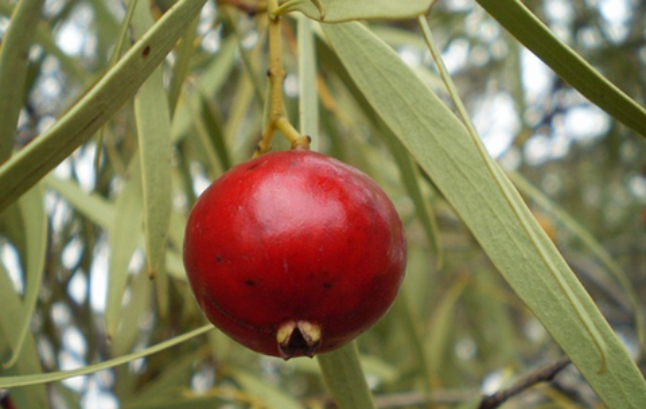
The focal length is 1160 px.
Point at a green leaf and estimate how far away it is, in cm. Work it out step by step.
Location: (123, 245)
Edge pixels: (109, 335), (137, 156)
Apparent size = √((137 - 109)² + (335 - 156)²) = 181 px
Real size ≈ 3.0 cm
Distance = focal length · real size / apparent size = 1160 · 3.0 / 181 = 19.2 cm
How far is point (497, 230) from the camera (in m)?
0.144
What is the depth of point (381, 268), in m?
0.140
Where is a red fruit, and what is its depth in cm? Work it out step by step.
Location: (295, 253)
Edge pixels: (185, 253), (403, 253)
Apparent size = 403 - 185 = 218 px
Real size ≈ 2.6 cm
Distance = focal length · real size / apparent size = 1160 · 2.6 / 218 = 13.8 cm
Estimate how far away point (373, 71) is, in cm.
16.4
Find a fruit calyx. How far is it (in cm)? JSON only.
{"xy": [298, 339], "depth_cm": 14.0}
